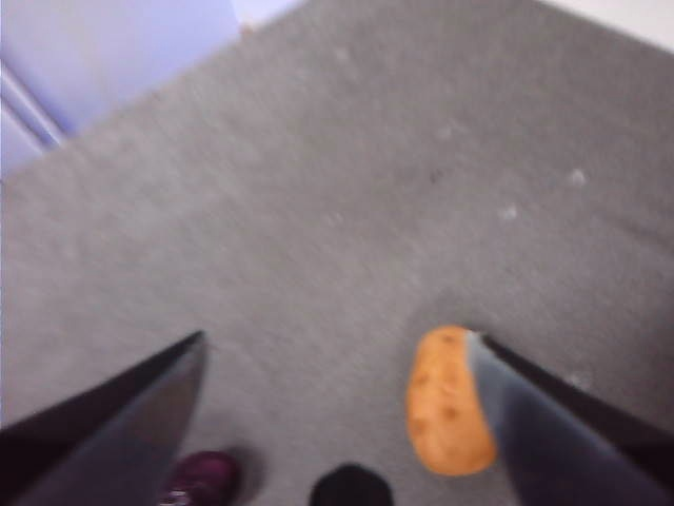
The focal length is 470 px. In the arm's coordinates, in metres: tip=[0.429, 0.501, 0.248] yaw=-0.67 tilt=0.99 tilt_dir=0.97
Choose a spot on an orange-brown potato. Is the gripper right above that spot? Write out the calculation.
Orange-brown potato: pixel (448, 405)
Going straight down, the gripper lands at: (376, 484)
Gap right in the picture ≈ 0.046 m
Gap up in the picture ≈ 0.031 m
Picture right, in the arm's axes = (cos(yaw), sin(yaw)) = (cos(-0.67), sin(-0.67)) = (0.784, -0.621)
Picture up, in the arm's axes = (-sin(yaw), cos(yaw)) = (0.621, 0.784)
Move = gap right * picture right + gap up * picture up = 0.046 * (0.784, -0.621) + 0.031 * (0.621, 0.784) = (0.055, -0.004) m
Target = tip + move = (0.429, 0.501) + (0.055, -0.004) = (0.484, 0.497) m
Length of the move = sqrt(0.055^2 + (-0.004)^2) = 0.055 m
Lined up (within 0.02 m)? 0.055 >= 0.02, so no
